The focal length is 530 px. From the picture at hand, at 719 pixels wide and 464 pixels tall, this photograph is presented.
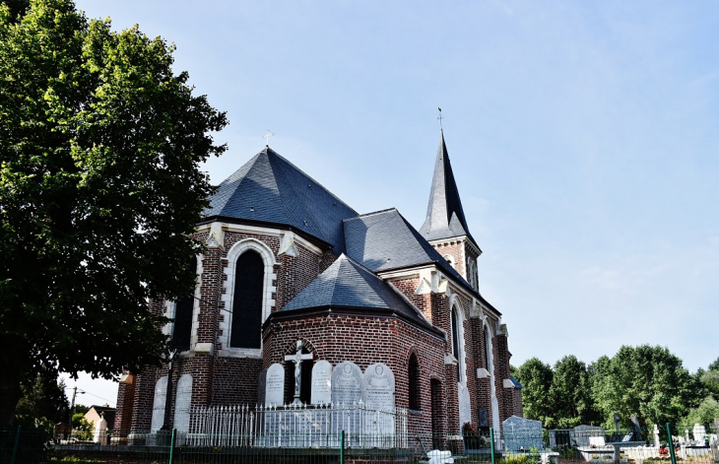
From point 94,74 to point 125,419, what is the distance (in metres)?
12.1

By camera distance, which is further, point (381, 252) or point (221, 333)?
point (381, 252)

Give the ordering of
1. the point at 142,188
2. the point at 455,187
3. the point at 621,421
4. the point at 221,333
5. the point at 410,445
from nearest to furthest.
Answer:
the point at 142,188, the point at 410,445, the point at 221,333, the point at 455,187, the point at 621,421

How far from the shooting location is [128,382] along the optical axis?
19.0 meters

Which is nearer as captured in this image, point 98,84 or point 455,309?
point 98,84

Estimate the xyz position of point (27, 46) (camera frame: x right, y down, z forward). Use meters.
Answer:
(-7.49, -4.17, 12.05)

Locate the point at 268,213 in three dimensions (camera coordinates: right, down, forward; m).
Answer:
(-3.41, -0.70, 20.00)

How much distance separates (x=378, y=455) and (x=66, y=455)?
32.5ft

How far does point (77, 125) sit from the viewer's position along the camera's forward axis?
11.9 metres

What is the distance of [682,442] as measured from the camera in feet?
80.9

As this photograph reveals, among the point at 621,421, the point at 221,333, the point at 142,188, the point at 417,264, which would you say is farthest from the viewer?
the point at 621,421

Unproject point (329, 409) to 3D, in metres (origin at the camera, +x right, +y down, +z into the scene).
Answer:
(-0.74, 4.34, 13.09)

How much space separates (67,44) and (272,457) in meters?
10.8

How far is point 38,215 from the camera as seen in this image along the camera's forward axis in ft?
37.7

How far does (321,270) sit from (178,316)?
18.9ft

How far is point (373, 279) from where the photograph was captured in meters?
19.6

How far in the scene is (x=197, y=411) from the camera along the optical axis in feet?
50.6

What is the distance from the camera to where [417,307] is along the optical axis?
20.4 metres

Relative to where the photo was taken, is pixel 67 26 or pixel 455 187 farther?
pixel 455 187

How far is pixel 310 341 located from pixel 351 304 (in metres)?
1.54

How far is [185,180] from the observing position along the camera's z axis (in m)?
14.1

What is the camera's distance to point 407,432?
1480 centimetres

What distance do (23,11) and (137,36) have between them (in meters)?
4.64
